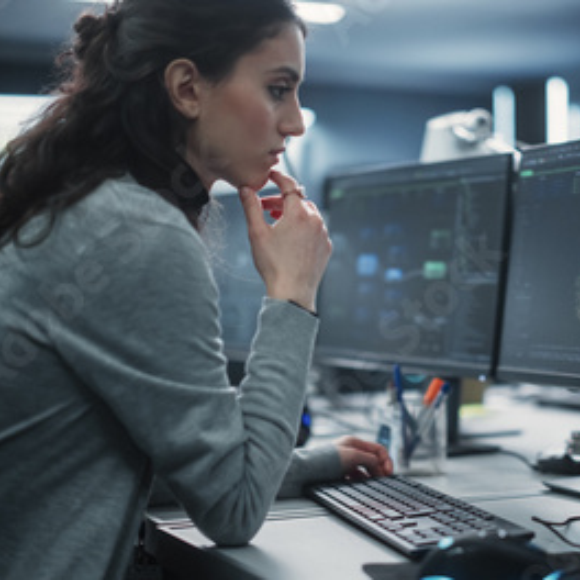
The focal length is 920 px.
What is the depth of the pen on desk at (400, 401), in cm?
150.0
